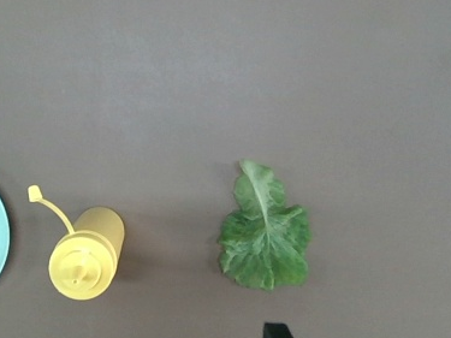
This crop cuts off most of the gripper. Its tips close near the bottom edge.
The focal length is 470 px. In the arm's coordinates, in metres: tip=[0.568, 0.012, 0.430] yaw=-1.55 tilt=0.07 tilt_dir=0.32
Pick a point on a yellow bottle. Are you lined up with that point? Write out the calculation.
Yellow bottle: pixel (84, 259)
Where the gripper would land: (157, 194)
Offset right in the picture ~ -0.064 m
Offset up in the picture ~ -0.040 m
Picture right, in the arm's axes = (cos(yaw), sin(yaw)) = (cos(-1.55), sin(-1.55)) = (0.021, -1.000)
Picture up, in the arm's axes = (-sin(yaw), cos(yaw)) = (1.000, 0.021)
Move = offset right * picture right + offset up * picture up = -0.064 * (0.021, -1.000) + (-0.040) * (1.000, 0.021) = (-0.041, 0.063) m
New position = tip + move = (0.568, 0.012) + (-0.041, 0.063) = (0.527, 0.075) m
Length of the move = sqrt((-0.041)**2 + 0.063**2) = 0.075 m
Lined up (within 0.02 m)? 0.075 >= 0.02, so no
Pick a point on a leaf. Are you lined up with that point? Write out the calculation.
Leaf: pixel (263, 238)
Where the gripper would land: (157, 194)
Offset right in the picture ~ 0.134 m
Offset up in the picture ~ -0.055 m
Picture right, in the arm's axes = (cos(yaw), sin(yaw)) = (cos(-1.55), sin(-1.55)) = (0.021, -1.000)
Picture up, in the arm's axes = (-sin(yaw), cos(yaw)) = (1.000, 0.021)
Move = offset right * picture right + offset up * picture up = 0.134 * (0.021, -1.000) + (-0.055) * (1.000, 0.021) = (-0.052, -0.135) m
New position = tip + move = (0.568, 0.012) + (-0.052, -0.135) = (0.516, -0.123) m
Length of the move = sqrt((-0.052)**2 + (-0.135)**2) = 0.145 m
Lined up (within 0.02 m)? 0.145 >= 0.02, so no
